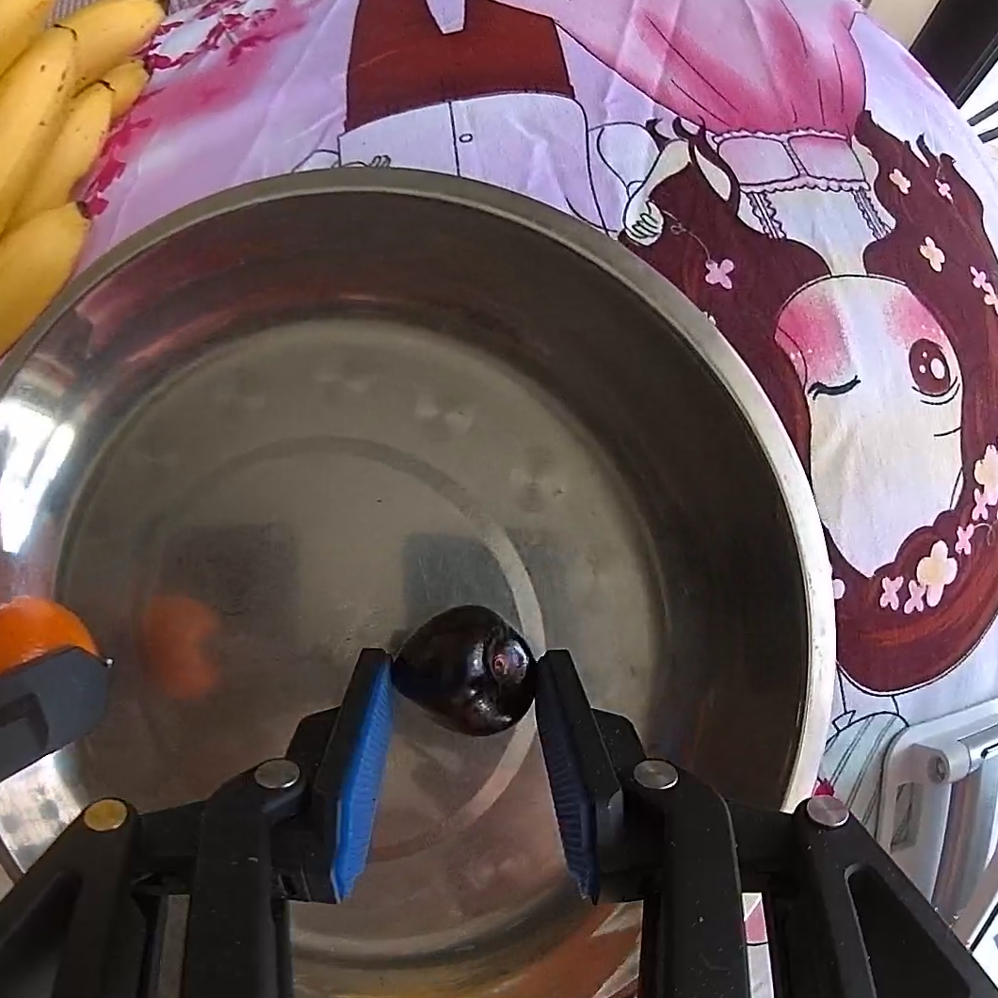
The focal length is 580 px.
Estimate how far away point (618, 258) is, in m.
0.11
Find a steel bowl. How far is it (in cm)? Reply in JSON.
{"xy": [329, 408], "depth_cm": 14.9}
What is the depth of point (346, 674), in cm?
14.2
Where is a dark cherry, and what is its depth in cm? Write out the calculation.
Pixel: (465, 663)
Edges: (418, 629), (523, 714)
Apparent size = sqrt((523 - 418)^2 + (714 - 629)^2) = 135 px
True size ≈ 2.8 cm
Distance from the camera = focal length * true size / apparent size = 580 * 2.8 / 135 = 12.0 cm
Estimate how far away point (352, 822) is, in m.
0.07
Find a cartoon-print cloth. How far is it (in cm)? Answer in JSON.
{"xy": [711, 106], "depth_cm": 15.4}
